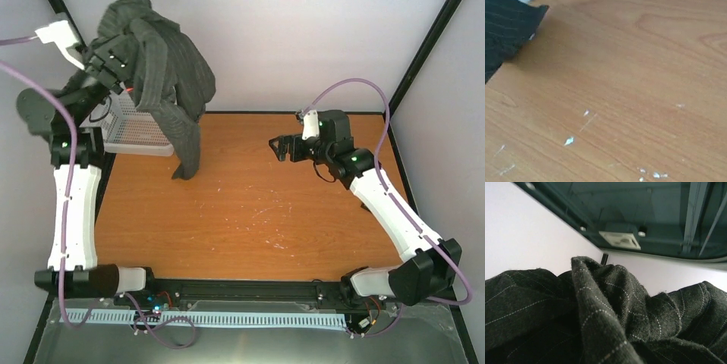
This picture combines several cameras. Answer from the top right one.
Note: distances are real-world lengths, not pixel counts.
need distance pixel (701, 47) to pixel (698, 94)
=> 6.0 cm
How far does the camera sit from pixel (701, 47)?
=> 43.2 cm
How far back from the lens is pixel (553, 149)?
=> 45.4 cm
What is the distance between pixel (528, 113) and pixel (700, 32), measured point to point?
=> 24.2 cm
What's the z-distance of pixel (700, 32) from the camera?
=> 44.1 cm
Estimate the distance from the camera to pixel (528, 113).
=> 48.9 cm
Report the depth value at pixel (704, 80).
=> 41.5 cm
